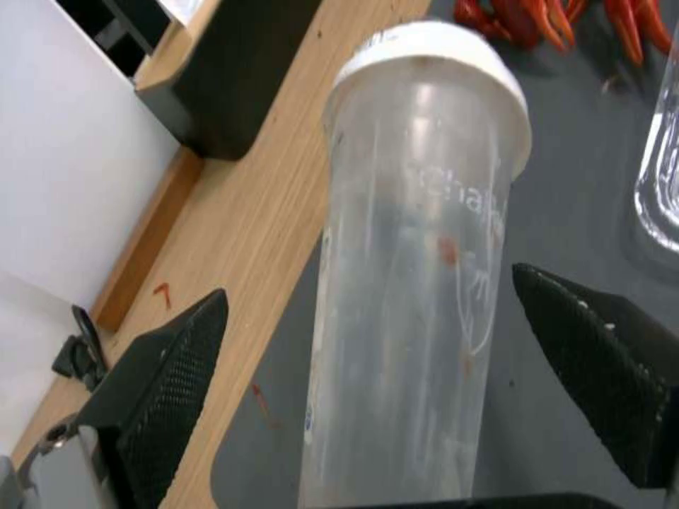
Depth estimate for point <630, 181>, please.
Roughly 175 mm from the viewpoint.
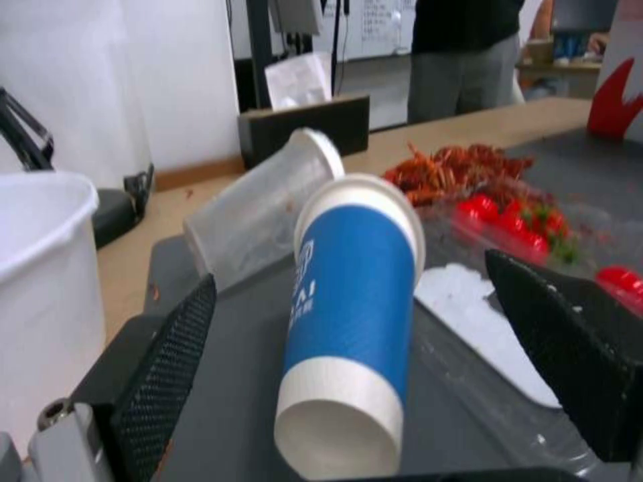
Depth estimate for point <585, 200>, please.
Roughly 394 mm from the viewpoint.
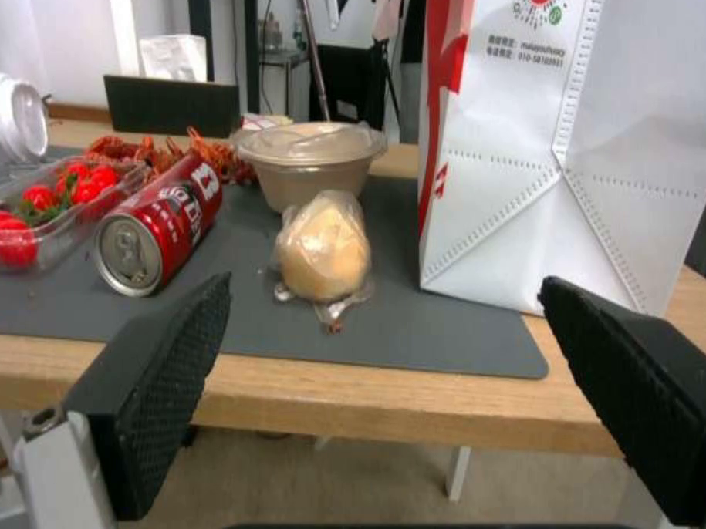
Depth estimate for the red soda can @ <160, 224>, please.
Roughly 293 mm from the viewpoint.
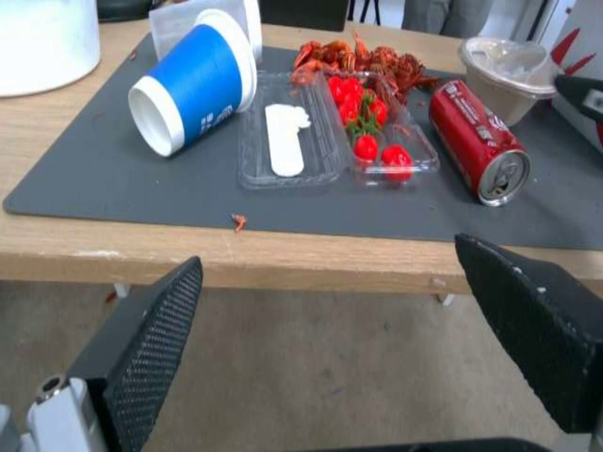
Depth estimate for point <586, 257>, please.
Roughly 299 mm from the viewpoint.
